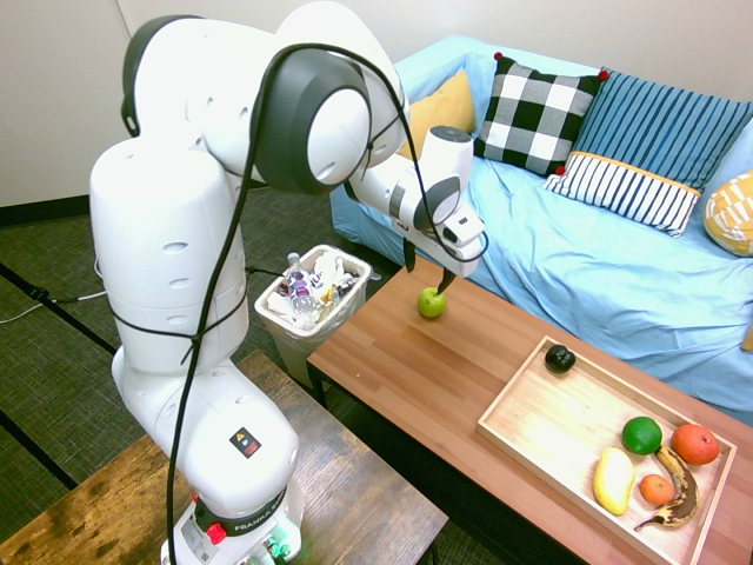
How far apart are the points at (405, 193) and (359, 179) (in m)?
0.083
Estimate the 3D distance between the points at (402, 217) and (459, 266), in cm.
18.7
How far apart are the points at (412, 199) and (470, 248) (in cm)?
18.2
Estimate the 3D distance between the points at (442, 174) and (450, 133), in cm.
7.3
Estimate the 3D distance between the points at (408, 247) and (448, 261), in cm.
11.9
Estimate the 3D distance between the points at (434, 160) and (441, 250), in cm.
20.7
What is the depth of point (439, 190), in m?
0.712
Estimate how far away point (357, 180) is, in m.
0.749
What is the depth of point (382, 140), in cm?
51.2
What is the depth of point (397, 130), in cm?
51.5
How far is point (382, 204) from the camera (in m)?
0.748
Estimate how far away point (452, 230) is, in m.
0.816
